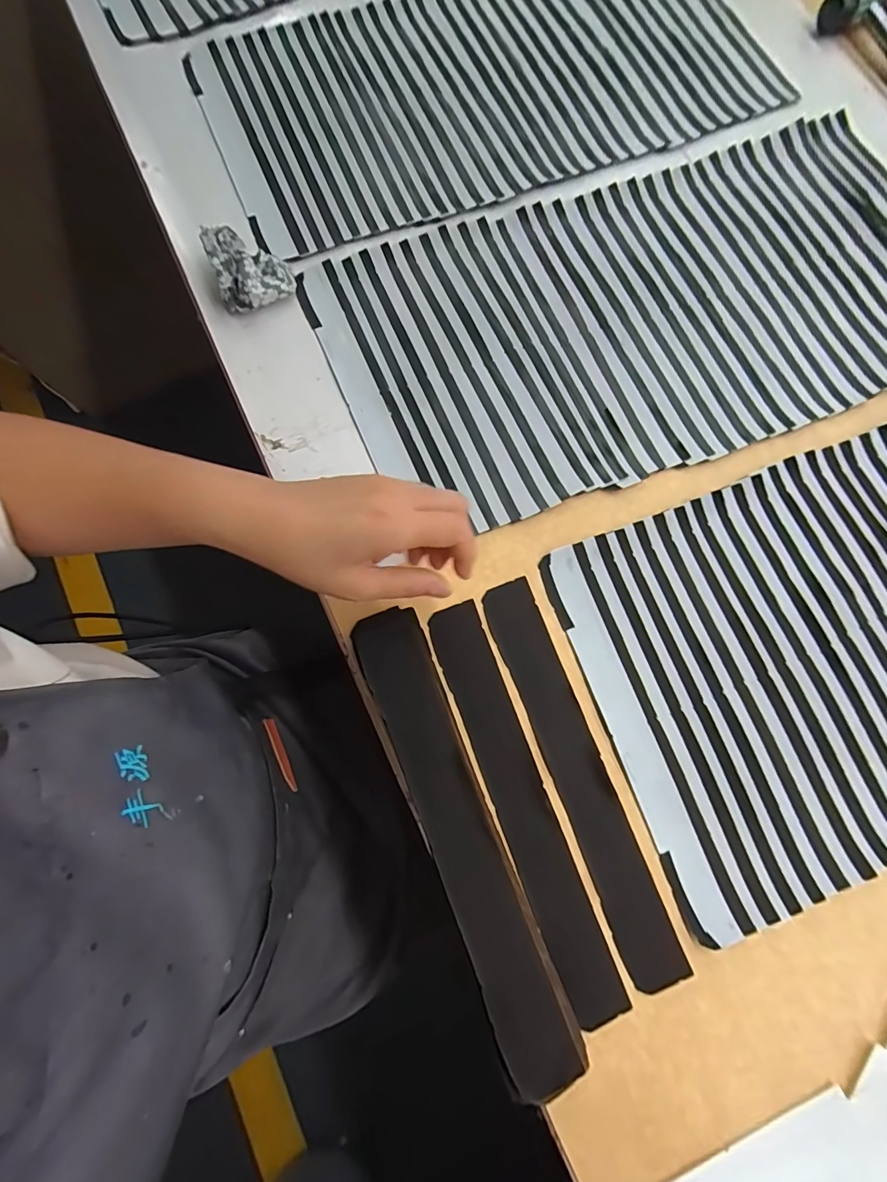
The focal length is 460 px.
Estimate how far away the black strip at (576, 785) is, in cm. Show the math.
Endpoints: (496, 588), (664, 986)
Actual size ≈ 28.4 cm
Size in the image = √((664 − 496)² + (986 − 588)²) = 432 px
Depth = focal length × actual size / size in the image = 460 × 28.4 / 432 = 30.2 cm
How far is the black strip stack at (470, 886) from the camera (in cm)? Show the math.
Endpoints: (383, 612), (557, 1093)
Actual size ≈ 31.0 cm
Size in the image = √((557 − 383)² + (1093 − 612)²) = 512 px
Depth = focal length × actual size / size in the image = 460 × 31.0 / 512 = 27.9 cm
